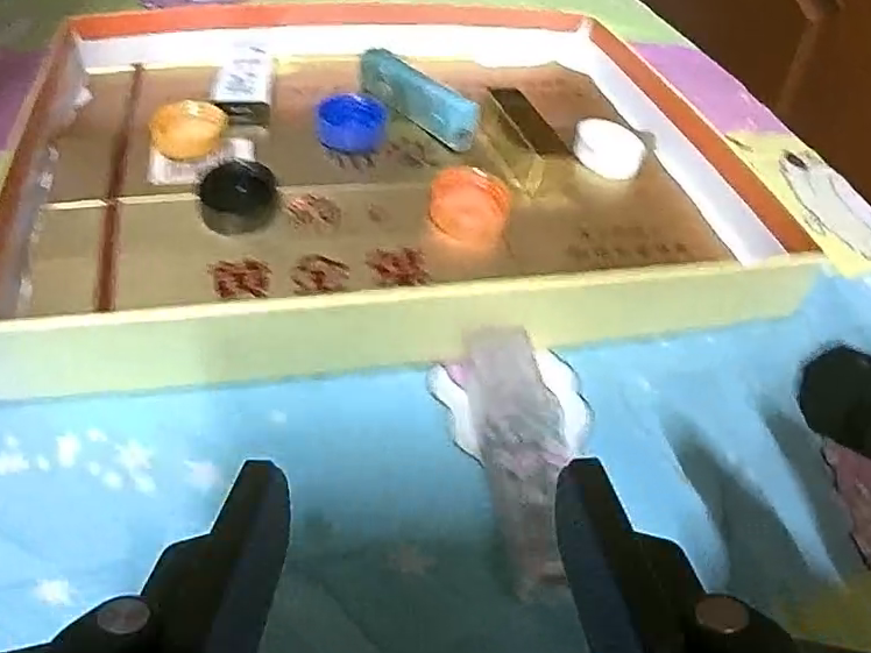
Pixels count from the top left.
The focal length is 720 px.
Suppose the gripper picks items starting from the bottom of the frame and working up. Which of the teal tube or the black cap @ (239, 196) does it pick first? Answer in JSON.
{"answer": "the black cap"}
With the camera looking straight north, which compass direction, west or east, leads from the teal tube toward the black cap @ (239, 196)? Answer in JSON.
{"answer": "west"}
